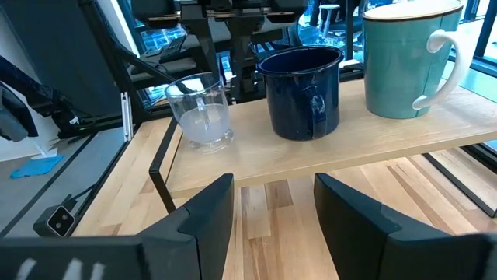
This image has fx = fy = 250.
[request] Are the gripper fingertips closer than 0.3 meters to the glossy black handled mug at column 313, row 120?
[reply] Yes.
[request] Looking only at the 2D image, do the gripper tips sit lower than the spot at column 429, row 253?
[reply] No.
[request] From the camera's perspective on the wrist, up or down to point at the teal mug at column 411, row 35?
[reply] Up.
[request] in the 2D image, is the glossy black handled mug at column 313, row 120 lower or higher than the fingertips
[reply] Higher.
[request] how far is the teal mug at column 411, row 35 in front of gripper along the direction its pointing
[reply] 0.176 meters.
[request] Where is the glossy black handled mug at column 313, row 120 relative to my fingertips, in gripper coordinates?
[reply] Right: 0.055 meters, then down: 0.021 meters, then forward: 0.169 meters.
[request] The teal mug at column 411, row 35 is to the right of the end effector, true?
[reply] Yes.
